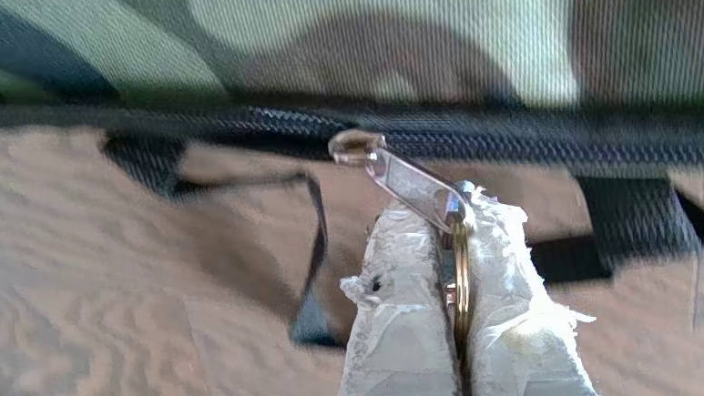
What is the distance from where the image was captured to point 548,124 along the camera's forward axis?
0.117 m

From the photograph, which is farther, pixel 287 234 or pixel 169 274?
pixel 169 274

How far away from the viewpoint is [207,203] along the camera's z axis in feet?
1.177

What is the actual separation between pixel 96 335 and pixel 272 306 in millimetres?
160

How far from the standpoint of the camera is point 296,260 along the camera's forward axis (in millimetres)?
346

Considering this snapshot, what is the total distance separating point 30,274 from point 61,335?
0.051m

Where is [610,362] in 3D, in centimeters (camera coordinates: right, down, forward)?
(13.5, 8.6, 29.0)

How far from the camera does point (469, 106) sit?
12.0 cm

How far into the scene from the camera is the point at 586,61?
109 millimetres

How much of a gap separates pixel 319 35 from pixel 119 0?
0.047 m

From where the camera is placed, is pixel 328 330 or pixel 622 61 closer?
pixel 622 61

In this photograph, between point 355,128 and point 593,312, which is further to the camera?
point 593,312

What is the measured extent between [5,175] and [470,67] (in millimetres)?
397

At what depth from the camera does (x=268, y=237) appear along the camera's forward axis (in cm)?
34.9

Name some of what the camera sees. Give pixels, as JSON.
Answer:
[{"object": "pull ring", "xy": [462, 279]}]

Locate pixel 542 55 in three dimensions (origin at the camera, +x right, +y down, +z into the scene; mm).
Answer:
(36, -27, 112)

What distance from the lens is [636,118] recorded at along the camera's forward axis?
111mm

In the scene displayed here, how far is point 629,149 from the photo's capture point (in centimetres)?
11.4
